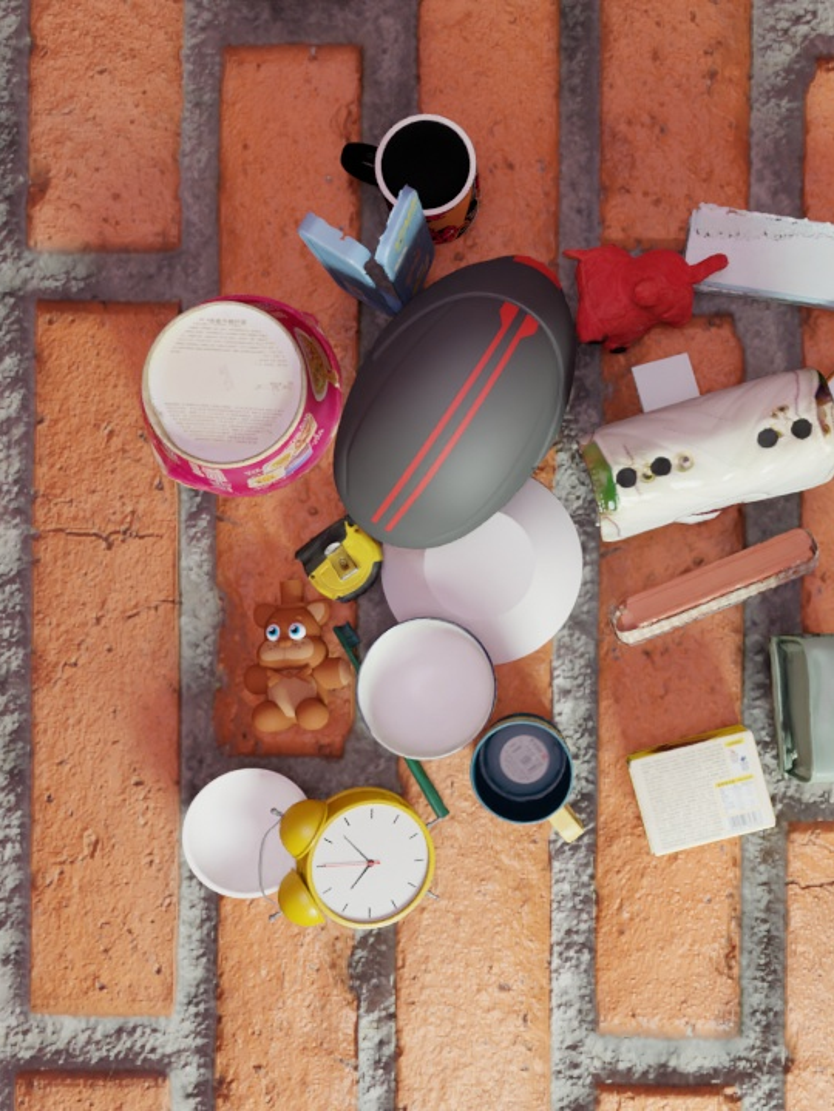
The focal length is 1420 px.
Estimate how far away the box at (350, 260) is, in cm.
112.8
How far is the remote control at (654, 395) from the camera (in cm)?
120.7
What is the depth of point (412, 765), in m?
1.21
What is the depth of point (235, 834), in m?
1.18
